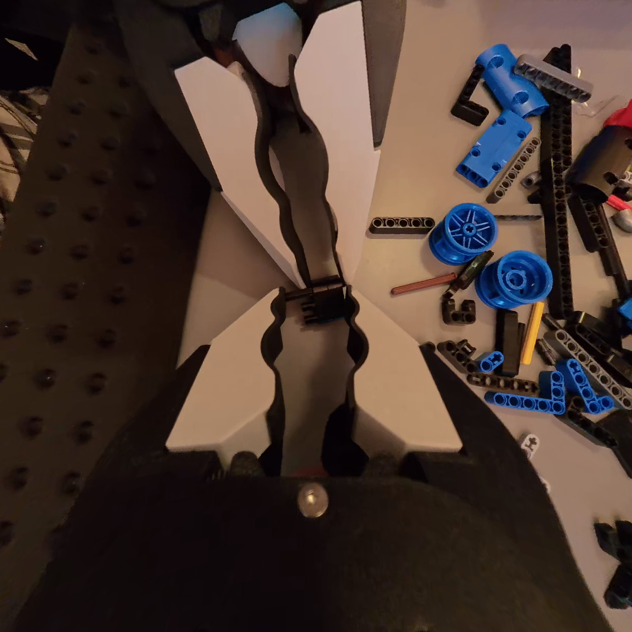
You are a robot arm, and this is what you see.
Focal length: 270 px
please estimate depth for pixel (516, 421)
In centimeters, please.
15.0
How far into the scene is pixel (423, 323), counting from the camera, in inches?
6.3
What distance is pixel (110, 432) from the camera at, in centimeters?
12.3
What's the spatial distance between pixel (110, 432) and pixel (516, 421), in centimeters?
21.1
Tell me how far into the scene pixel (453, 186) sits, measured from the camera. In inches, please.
7.0
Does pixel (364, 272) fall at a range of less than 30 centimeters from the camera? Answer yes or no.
Yes
